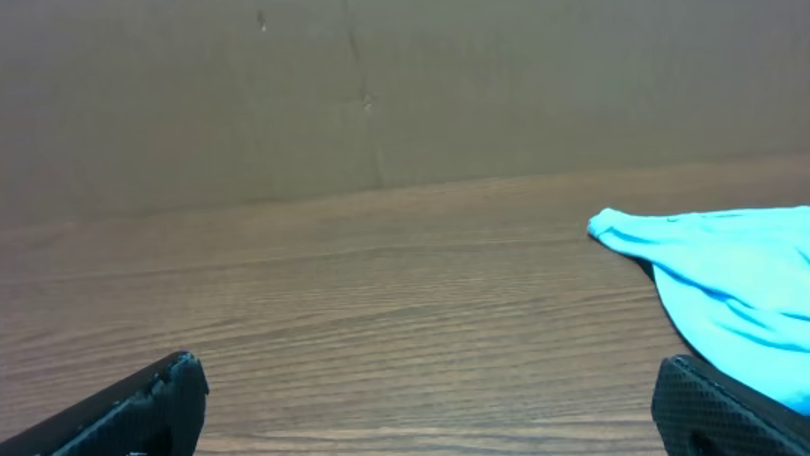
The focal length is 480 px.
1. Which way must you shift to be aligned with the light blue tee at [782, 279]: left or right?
From what I can see, right.
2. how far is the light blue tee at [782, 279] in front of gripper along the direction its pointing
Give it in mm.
235 millimetres from the fingertips.
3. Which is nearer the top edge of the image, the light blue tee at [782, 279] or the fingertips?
The light blue tee at [782, 279] is nearer the top of the image than the fingertips.
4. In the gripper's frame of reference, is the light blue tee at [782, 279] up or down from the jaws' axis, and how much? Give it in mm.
Go 132 millimetres down.
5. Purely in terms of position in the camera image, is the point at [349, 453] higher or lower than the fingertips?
In the camera image, the point at [349, 453] appears lower than the fingertips.
